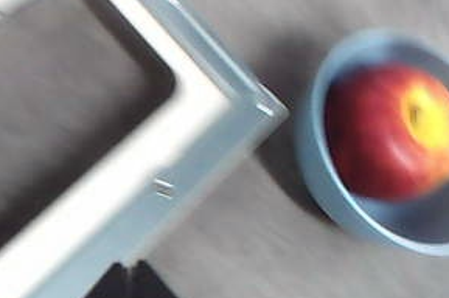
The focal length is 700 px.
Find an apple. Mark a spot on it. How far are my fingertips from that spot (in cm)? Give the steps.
Where the fingertips would meet: at (137, 280), depth ≈ 12.3 cm
Apple: at (396, 134), depth ≈ 36.8 cm
Ahead = object depth - fingertip depth = 36.8 - 12.3 = 24.5 cm
Right of the fingertips ≈ 13.7 cm
Down from the fingertips ≈ -1.8 cm
Distance = √(ahead² + right² + down²) = √(24.5² + 13.7² + (-1.8)²) = 28.1 cm
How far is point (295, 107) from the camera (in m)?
0.430
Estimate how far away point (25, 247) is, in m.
0.306
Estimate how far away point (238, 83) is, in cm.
36.8
